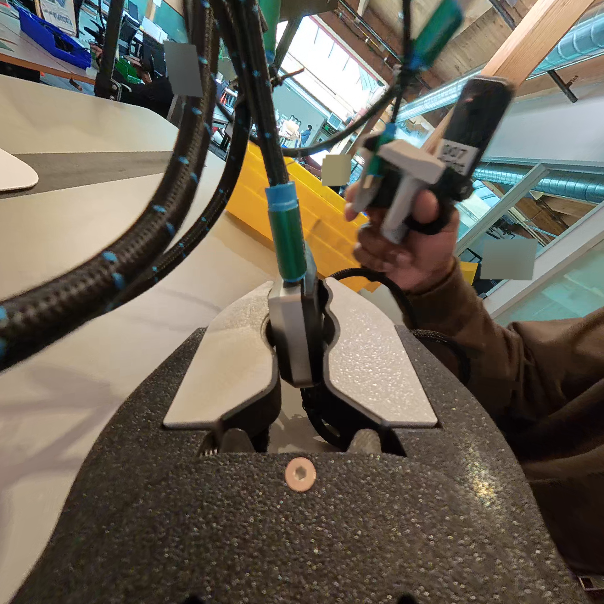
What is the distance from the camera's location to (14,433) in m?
0.106

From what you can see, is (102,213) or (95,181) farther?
(95,181)

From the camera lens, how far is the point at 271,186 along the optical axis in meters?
0.082

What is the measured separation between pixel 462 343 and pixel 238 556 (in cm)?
33.3

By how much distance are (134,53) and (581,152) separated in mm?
6487

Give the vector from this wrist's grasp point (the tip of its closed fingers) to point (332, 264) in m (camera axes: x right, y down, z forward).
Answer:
(0.051, -0.053, 0.279)

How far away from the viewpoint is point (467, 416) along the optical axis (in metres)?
0.064

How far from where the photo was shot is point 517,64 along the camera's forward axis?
130.8 cm

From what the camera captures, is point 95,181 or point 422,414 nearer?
point 422,414

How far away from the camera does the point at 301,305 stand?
8.8 centimetres

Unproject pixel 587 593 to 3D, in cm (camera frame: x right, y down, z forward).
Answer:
(23.0, 23.5, 20.4)

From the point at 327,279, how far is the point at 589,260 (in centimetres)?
268.9

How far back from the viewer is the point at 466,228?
362.5 cm

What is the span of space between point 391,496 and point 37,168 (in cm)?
34.6

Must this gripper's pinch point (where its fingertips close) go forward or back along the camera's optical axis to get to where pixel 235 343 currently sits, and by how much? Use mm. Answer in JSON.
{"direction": "back", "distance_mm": 58}

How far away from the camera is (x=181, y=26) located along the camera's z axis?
390.4cm

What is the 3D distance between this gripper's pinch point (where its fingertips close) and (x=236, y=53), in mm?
97

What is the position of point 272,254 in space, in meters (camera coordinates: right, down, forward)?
(-0.045, -0.072, 0.387)

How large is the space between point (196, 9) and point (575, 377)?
44.3cm

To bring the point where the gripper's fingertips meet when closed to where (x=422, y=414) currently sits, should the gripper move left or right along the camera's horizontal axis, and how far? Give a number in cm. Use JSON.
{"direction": "right", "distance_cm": 3.1}

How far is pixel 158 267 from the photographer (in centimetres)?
9.4

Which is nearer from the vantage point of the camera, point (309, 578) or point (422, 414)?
point (309, 578)

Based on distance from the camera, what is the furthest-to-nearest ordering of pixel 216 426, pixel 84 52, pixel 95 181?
pixel 84 52
pixel 95 181
pixel 216 426

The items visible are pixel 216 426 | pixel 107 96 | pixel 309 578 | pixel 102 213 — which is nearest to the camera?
pixel 309 578

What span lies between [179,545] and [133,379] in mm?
133

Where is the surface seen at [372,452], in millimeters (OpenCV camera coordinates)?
(16, 33, 56)

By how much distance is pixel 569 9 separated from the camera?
1197 mm
